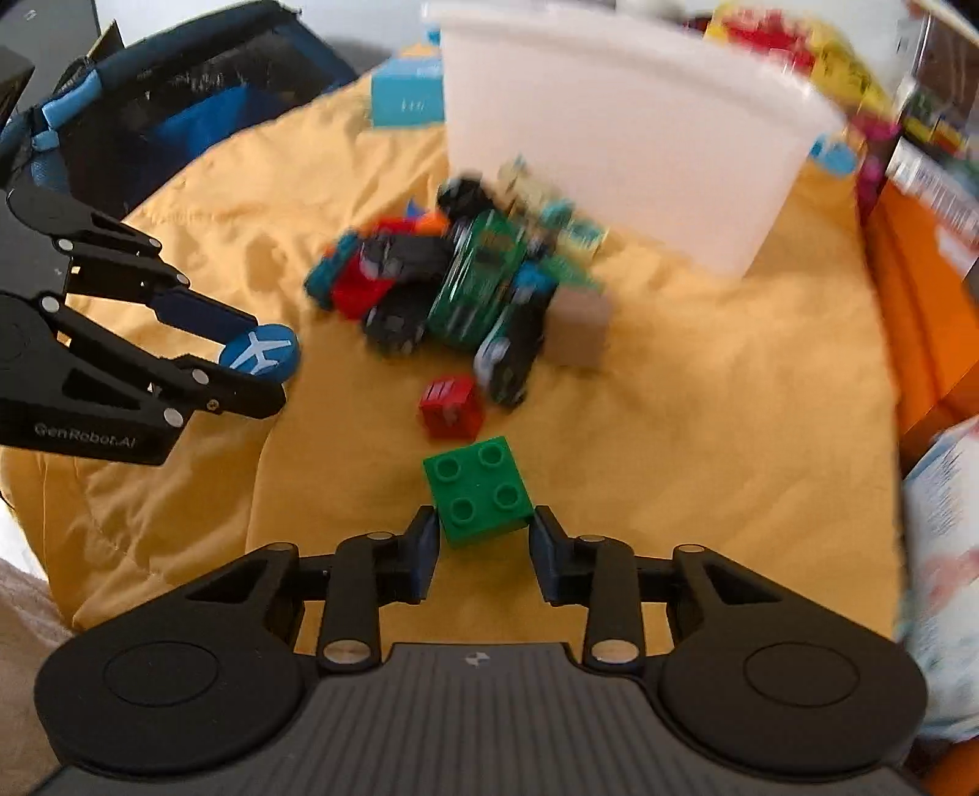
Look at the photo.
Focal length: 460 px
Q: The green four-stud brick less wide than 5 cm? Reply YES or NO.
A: YES.
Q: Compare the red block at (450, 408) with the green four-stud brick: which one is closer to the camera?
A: The green four-stud brick.
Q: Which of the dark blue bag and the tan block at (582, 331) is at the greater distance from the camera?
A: The dark blue bag.
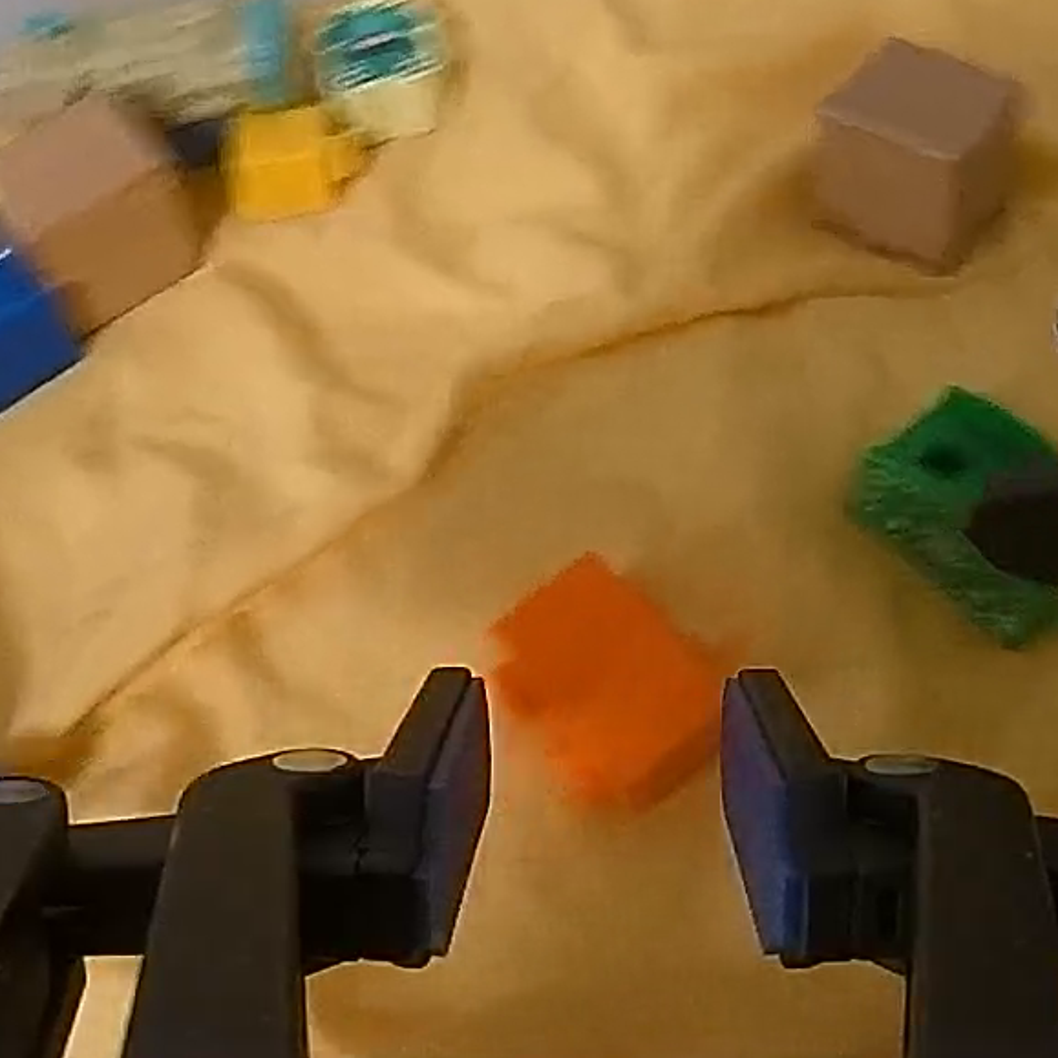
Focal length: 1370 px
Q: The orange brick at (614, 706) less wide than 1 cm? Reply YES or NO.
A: NO.
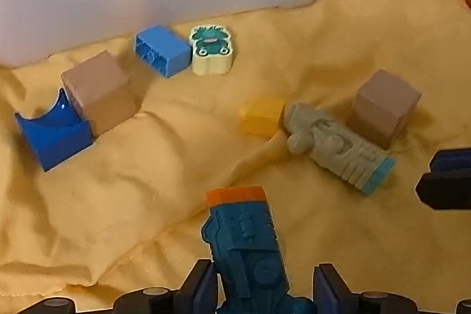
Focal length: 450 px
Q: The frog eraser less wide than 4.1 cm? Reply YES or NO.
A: YES.
